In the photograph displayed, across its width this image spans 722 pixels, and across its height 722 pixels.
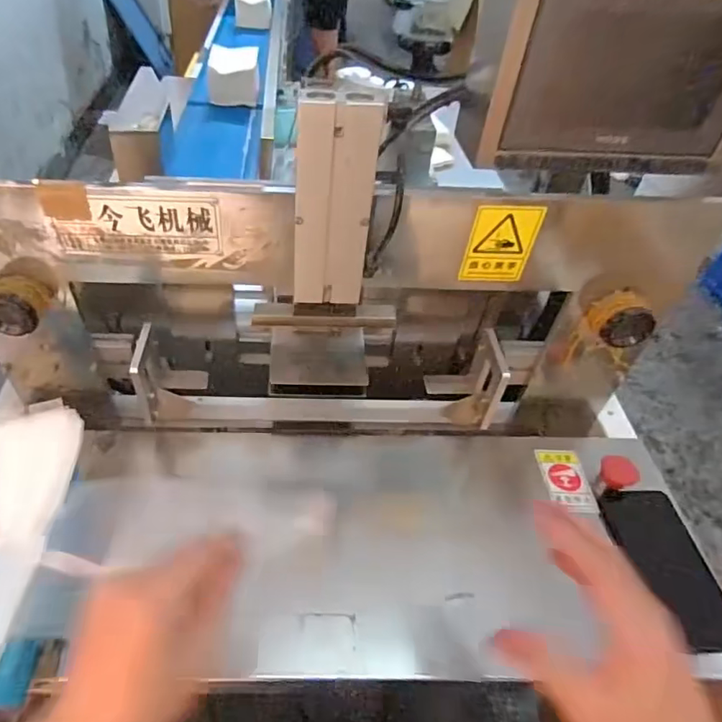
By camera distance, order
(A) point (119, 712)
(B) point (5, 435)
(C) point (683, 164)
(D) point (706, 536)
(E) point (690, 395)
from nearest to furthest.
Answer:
(A) point (119, 712), (B) point (5, 435), (C) point (683, 164), (D) point (706, 536), (E) point (690, 395)

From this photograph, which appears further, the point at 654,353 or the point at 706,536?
the point at 654,353

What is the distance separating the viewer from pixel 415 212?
41.72 inches

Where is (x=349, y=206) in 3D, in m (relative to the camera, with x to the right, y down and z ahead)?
(-0.013, -0.127, 0.428)

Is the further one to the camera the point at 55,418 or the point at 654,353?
the point at 654,353

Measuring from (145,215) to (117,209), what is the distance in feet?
0.077

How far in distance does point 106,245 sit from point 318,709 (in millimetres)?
559

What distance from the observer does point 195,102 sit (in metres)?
1.294

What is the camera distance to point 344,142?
39.1cm

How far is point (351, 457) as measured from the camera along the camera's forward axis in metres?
0.682

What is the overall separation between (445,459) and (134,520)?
37.0 centimetres

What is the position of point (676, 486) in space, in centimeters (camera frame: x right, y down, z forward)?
(87.2, 35.1, 158.0)

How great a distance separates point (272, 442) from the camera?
0.660 metres

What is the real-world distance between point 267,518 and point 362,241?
14.38 inches

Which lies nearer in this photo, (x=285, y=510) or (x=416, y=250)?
(x=285, y=510)

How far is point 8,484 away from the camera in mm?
465

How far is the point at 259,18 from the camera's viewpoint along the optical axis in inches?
71.70

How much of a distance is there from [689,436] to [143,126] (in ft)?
5.174

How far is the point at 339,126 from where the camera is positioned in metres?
0.382

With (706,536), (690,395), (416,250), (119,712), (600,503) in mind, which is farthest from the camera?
(690,395)

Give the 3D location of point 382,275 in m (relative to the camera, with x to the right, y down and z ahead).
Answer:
(0.038, -0.181, 1.119)

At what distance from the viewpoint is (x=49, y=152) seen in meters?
2.382

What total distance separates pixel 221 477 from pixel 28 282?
30.1cm
